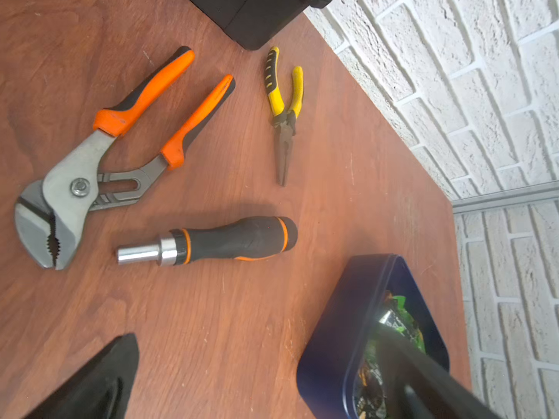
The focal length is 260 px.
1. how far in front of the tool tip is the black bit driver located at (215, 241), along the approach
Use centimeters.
10 cm
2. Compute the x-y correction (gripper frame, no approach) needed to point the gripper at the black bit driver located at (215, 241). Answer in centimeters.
3 cm to the left, 3 cm down
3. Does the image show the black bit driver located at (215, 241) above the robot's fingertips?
yes
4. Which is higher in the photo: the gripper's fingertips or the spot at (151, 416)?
the gripper's fingertips
